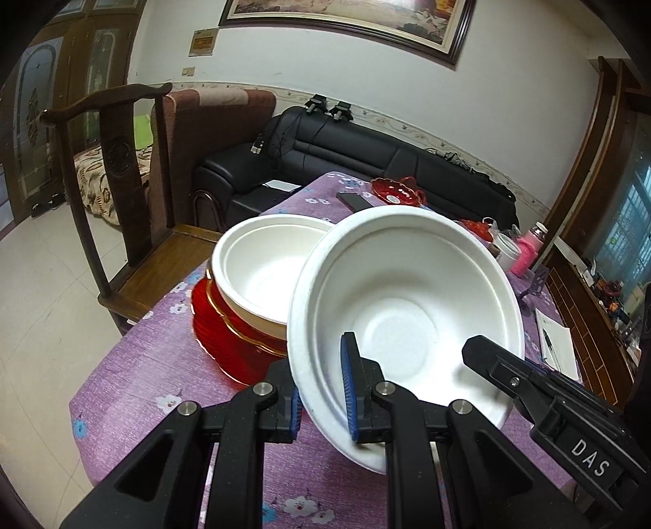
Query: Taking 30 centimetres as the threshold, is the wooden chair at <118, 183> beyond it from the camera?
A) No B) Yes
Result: B
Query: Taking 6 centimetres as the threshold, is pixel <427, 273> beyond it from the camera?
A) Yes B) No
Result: A
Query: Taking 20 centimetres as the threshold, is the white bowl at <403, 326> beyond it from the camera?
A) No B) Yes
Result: A
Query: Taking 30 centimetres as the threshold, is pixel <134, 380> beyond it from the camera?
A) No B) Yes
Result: A
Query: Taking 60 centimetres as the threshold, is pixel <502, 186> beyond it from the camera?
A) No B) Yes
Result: B
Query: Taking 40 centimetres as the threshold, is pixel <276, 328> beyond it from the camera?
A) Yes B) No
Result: B
